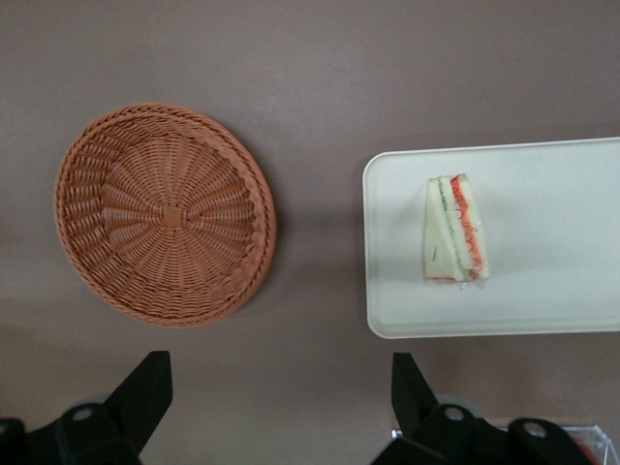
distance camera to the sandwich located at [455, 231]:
0.450 m
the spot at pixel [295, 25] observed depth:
0.464 m
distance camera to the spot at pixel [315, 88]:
0.480 m
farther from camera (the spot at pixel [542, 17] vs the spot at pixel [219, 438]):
the spot at pixel [219, 438]
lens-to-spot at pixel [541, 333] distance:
0.538 m
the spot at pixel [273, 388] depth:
0.590 m
